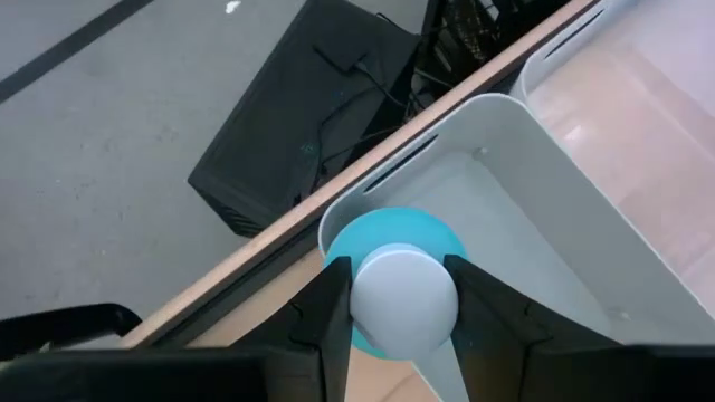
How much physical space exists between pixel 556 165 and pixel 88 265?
52.87 inches

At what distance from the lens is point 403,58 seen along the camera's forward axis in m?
0.683

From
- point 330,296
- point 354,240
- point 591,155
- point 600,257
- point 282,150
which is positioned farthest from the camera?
point 282,150

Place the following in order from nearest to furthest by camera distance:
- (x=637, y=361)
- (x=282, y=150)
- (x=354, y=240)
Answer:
(x=637, y=361), (x=354, y=240), (x=282, y=150)

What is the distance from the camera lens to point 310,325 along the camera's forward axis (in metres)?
0.065

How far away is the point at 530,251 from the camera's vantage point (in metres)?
0.263

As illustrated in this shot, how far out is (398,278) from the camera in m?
0.087

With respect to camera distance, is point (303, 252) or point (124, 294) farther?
point (124, 294)

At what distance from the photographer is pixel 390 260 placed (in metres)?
0.088

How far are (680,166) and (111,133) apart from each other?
4.662 ft

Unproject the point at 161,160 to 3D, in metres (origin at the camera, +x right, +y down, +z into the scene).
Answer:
(-0.644, -0.144, 1.164)

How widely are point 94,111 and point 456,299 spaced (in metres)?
1.480

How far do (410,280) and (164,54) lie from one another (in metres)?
1.429

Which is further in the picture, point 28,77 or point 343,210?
point 28,77

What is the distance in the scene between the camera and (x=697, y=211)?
26.5cm

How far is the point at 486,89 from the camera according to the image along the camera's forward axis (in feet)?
0.855

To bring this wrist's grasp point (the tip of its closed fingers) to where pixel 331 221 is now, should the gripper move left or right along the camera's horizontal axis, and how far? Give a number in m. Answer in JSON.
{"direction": "left", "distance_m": 0.026}

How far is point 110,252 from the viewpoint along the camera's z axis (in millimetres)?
1123

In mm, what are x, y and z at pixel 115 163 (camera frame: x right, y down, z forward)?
(-797, -134, 1168)

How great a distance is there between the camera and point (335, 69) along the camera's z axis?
68.2cm

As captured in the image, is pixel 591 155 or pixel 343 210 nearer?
pixel 343 210

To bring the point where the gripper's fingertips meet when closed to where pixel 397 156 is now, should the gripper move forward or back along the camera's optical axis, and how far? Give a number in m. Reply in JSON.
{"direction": "forward", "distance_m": 0.080}

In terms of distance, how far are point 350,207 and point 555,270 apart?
6.45 inches

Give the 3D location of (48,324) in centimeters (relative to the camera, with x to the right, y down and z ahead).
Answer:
(-22.9, 8.8, 26.3)

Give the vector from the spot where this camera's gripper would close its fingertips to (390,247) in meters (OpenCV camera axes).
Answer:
(-0.002, -0.008, -0.015)

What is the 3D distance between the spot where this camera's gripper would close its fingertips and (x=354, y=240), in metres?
0.015

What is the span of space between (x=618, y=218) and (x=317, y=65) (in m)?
0.602
